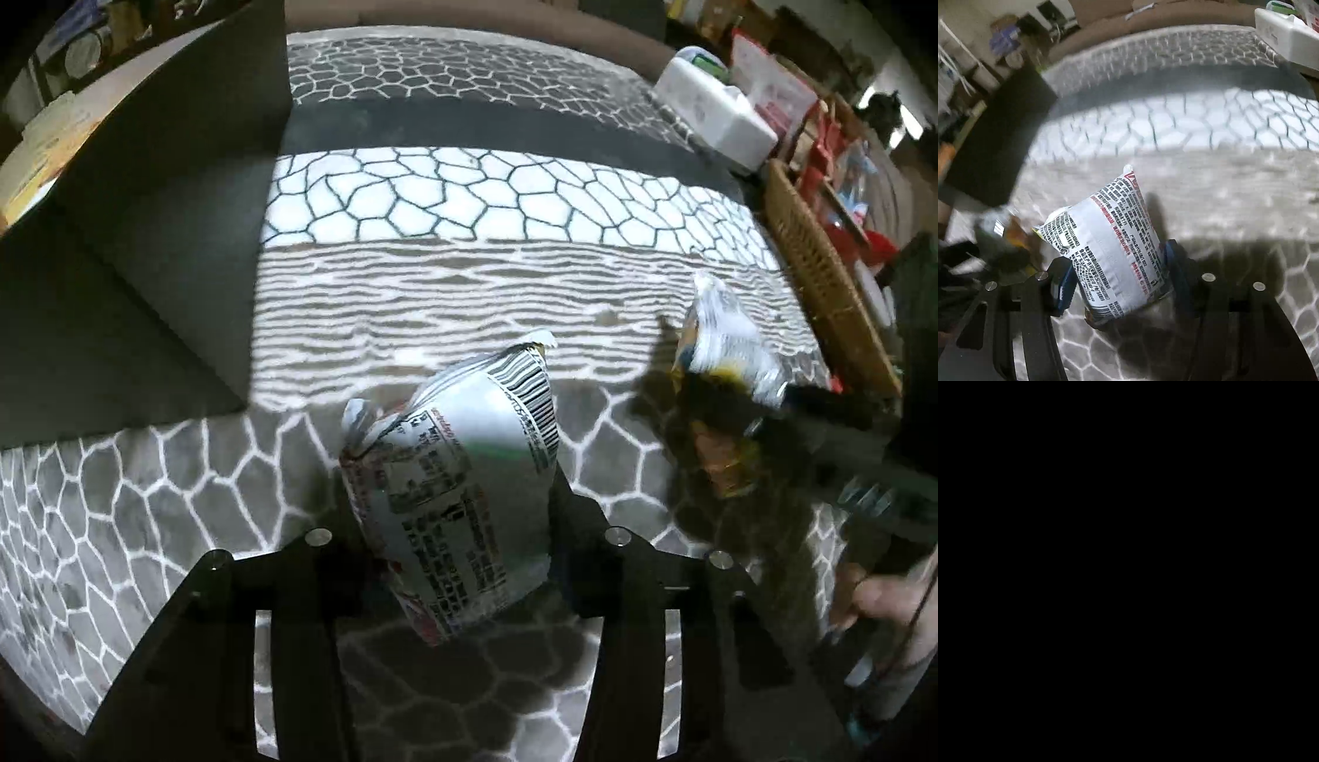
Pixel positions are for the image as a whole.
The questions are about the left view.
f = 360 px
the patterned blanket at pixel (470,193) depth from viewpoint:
0.202 m
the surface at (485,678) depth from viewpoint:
0.110 m
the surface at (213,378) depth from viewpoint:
0.105 m
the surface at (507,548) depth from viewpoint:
0.094 m
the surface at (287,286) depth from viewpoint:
0.159 m
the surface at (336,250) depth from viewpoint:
0.171 m
